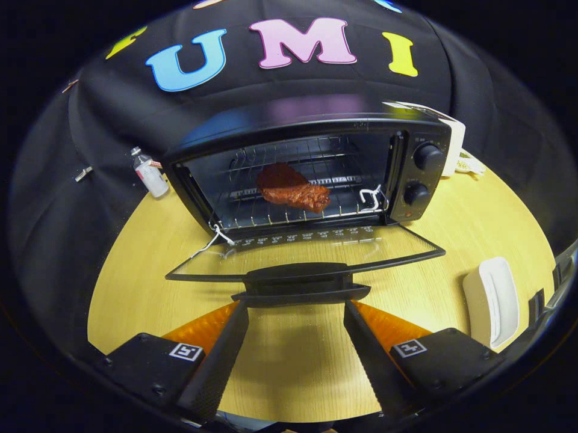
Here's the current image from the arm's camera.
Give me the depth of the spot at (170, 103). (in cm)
The spot at (170, 103) sits about 51 cm away.
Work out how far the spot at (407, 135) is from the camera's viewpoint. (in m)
It's roughly 0.16 m from the lens.
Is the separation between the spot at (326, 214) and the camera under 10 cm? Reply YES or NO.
NO
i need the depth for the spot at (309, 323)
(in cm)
It's about 20 cm away.
